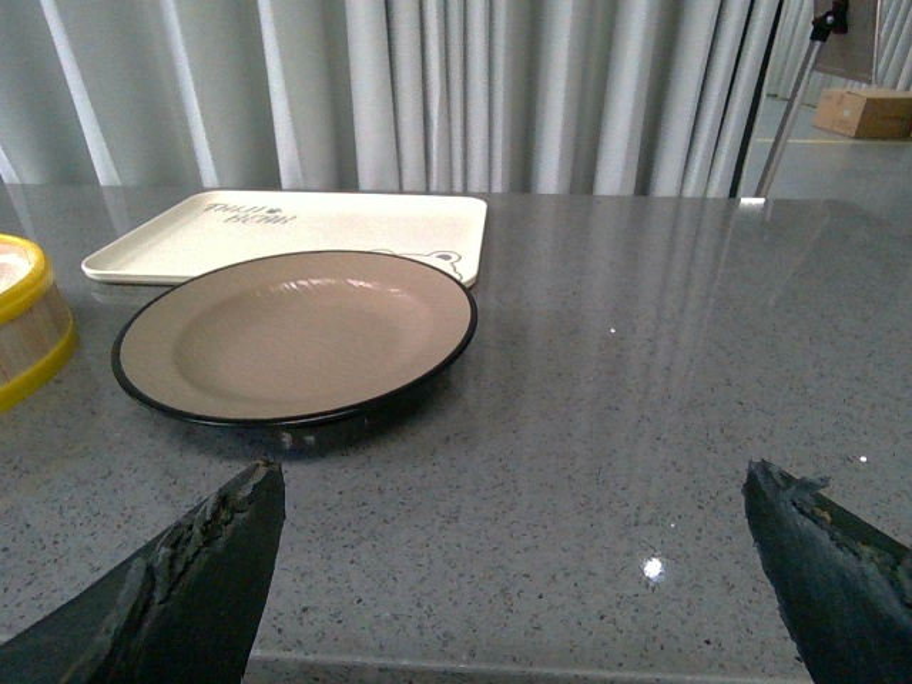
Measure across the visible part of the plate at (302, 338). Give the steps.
Physical size ~ 21.6 cm
Opposite edges: (118, 337), (470, 337)
Apparent size = 470 - 118 = 352 px
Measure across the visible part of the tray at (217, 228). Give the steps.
Physical size ~ 38.2 cm
Opposite edges: (121, 237), (482, 239)
Apparent size = sqrt((482 - 121)**2 + (239 - 237)**2) = 361 px
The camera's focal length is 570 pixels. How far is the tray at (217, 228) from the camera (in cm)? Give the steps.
Distance = focal length * physical size / apparent size = 570 * 38.2 / 361 = 60.3 cm
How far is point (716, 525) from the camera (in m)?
0.281
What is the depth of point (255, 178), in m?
0.833
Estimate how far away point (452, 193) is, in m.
0.798
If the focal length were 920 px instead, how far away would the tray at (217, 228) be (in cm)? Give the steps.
Distance = focal length * physical size / apparent size = 920 * 38.2 / 361 = 97.4 cm
